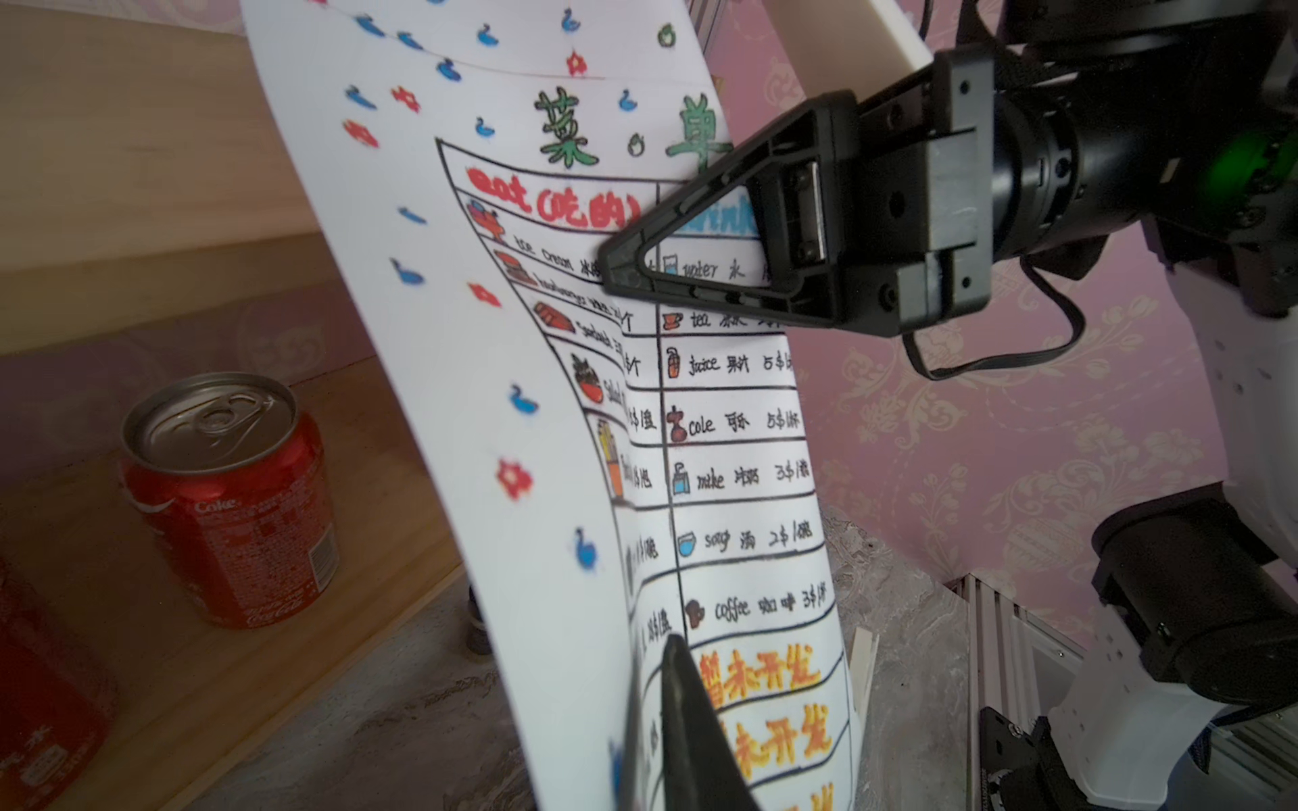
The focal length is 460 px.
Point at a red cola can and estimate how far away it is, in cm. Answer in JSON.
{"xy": [224, 507], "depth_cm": 17.6}
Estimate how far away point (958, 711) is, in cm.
55.8
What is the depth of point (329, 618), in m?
0.248
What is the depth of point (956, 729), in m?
0.541
